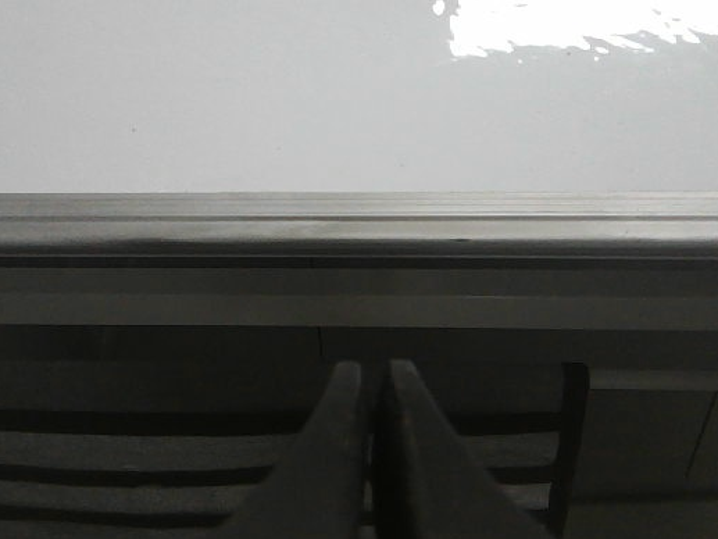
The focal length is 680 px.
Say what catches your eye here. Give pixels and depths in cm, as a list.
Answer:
- whiteboard (207, 50): 25.2 cm

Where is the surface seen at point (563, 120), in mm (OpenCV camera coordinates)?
(72, -53, 238)

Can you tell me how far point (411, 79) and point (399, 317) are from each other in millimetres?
89

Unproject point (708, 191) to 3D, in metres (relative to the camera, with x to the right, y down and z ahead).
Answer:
(0.120, -0.027, 0.232)

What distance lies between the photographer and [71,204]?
0.817 ft

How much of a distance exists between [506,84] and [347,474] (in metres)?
0.192

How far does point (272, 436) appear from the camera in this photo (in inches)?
14.97

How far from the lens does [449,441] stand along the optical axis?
89 millimetres

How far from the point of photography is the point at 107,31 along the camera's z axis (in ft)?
0.839

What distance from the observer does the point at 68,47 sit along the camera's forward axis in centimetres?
25.6

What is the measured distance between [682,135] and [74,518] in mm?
405

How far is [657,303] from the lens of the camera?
248 millimetres

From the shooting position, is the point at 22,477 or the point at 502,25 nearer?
the point at 502,25

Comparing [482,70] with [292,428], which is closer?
[482,70]

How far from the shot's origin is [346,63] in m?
0.247

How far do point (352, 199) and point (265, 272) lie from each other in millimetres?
41

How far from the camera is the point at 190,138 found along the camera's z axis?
250 mm

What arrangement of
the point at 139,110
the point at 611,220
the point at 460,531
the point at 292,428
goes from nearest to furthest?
the point at 460,531
the point at 611,220
the point at 139,110
the point at 292,428
